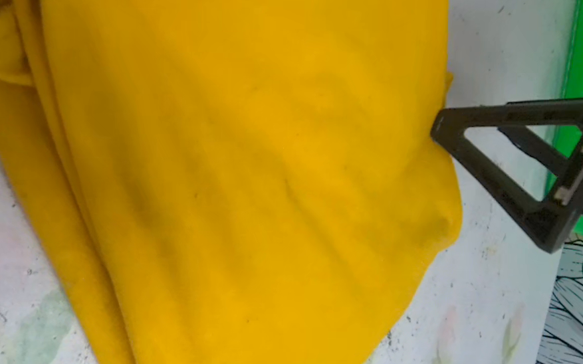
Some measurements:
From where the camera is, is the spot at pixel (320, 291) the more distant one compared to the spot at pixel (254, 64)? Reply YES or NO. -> YES.
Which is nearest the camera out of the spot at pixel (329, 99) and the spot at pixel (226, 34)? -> spot at pixel (226, 34)
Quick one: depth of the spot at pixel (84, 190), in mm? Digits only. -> 121
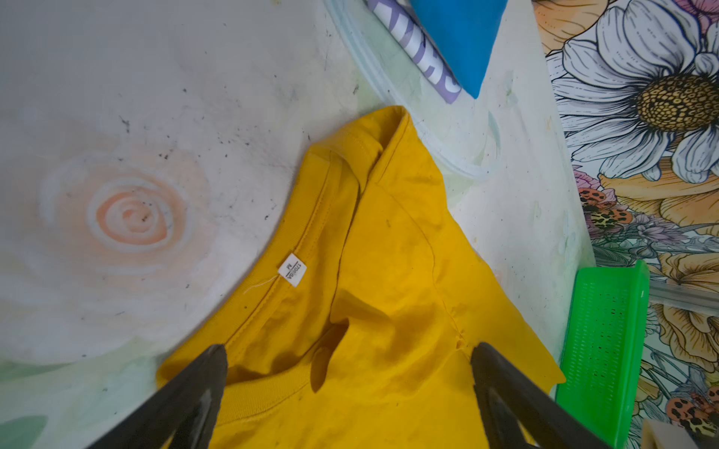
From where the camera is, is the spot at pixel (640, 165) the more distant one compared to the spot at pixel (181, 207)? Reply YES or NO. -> YES.
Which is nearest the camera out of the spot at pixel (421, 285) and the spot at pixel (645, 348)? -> spot at pixel (421, 285)
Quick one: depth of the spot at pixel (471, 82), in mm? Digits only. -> 220
